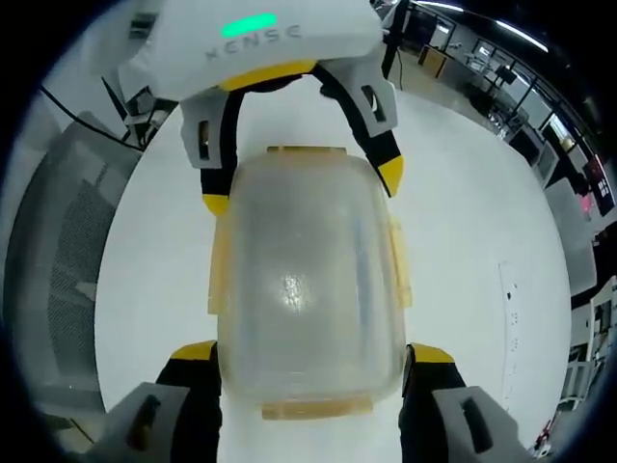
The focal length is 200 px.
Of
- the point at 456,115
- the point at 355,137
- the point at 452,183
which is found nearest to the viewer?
the point at 355,137

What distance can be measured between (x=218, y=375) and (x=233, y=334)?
2.9cm

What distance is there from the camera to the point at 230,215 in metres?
0.131

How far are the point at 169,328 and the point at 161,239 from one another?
0.099m

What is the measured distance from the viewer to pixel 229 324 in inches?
4.12

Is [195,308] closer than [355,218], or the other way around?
[355,218]

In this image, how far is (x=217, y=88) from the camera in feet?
0.243

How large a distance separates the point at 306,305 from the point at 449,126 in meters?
0.497

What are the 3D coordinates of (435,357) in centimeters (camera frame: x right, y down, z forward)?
(6.2, 5.5, 7.5)

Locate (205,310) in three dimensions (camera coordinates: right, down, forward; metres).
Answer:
(-0.098, 0.060, 0.166)

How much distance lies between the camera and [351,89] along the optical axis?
8.1 cm

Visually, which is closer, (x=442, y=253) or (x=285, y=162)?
(x=285, y=162)

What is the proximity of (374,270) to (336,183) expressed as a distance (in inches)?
2.54

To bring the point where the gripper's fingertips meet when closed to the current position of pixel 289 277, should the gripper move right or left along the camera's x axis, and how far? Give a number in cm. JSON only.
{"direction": "left", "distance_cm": 2.3}

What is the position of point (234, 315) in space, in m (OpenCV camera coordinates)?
(-0.043, 0.040, 0.107)

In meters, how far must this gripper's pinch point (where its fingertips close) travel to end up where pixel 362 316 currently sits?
0.031

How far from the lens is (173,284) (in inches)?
6.74

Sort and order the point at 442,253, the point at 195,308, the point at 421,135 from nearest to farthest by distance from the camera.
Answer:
the point at 195,308
the point at 442,253
the point at 421,135

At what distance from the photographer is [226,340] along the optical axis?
101 mm

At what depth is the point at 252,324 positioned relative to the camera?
106 mm

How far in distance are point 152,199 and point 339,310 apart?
0.263 metres

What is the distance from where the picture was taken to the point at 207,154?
0.113 m

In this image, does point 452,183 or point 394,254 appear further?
point 452,183

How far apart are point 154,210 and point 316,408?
0.266 metres

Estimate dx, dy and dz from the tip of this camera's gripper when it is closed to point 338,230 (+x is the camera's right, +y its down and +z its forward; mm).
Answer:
(7, -66, 0)

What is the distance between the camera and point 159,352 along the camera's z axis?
14.4cm

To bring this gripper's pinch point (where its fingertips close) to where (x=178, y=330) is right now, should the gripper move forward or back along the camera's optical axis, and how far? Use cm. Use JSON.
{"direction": "forward", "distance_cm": 2.8}
